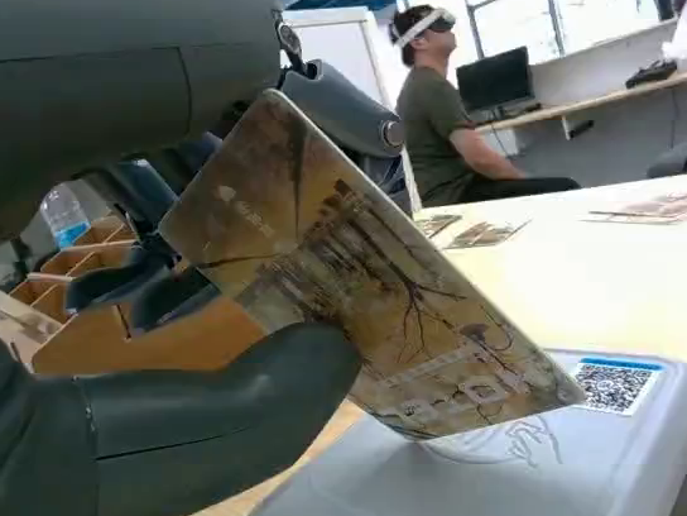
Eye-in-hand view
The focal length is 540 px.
Prompt: So is the point at 94,359 further from the camera than 0.1 m, would you say?
Response: Yes

Prompt: The point at 549,82 is how far from the camera? Roughly is fine.
Response: 2.6 m or so.

Prompt: Is the point at 104,324 less than 0.08 m from the camera?
Response: No

Prompt: Relative to the camera, is the point at 62,354 farther off than the point at 562,129?
Response: No

Prompt: how far away is the point at 590,68 from the camera in this shot
Roughly is fine.
Response: About 2.5 m from the camera.

Prompt: What distance is the point at 635,130 from the camera at? Roughly is fine.
Response: Its depth is about 2.3 m.

